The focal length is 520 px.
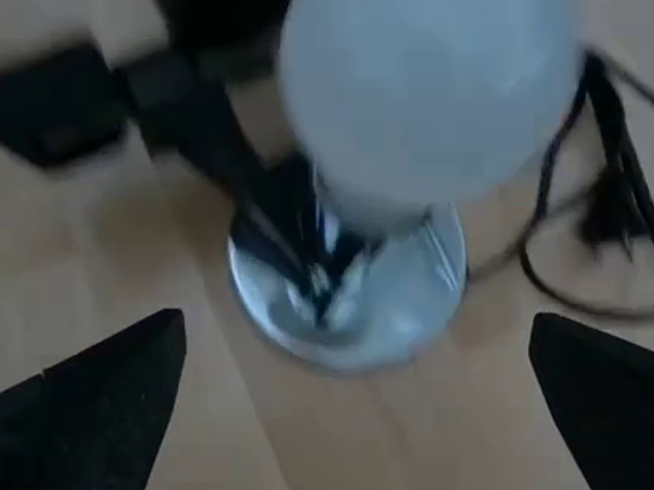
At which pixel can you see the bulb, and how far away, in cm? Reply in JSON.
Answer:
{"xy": [424, 77], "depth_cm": 9.2}

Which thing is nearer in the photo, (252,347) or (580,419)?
(580,419)

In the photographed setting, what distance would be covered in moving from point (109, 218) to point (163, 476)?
0.111m

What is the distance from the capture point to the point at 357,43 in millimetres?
93

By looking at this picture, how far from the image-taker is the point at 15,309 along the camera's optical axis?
0.209 m

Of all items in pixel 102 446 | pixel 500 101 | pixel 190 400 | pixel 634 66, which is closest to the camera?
pixel 102 446

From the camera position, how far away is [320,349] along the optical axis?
214 millimetres

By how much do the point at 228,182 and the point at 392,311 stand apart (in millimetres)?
88

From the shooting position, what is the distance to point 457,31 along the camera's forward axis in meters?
0.090

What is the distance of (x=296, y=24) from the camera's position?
0.097 m

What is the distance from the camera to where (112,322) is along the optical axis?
0.693 ft

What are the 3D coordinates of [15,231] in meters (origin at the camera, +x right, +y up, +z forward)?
(-0.137, 0.006, 0.221)

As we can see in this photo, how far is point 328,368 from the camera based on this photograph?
21.3 cm

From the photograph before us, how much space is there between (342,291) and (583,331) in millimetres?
126

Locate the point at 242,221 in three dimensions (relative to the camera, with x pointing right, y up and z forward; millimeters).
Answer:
(-35, 10, 212)

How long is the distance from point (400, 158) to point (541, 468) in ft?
0.544

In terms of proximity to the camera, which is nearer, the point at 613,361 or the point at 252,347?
the point at 613,361

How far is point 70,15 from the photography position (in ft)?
0.873
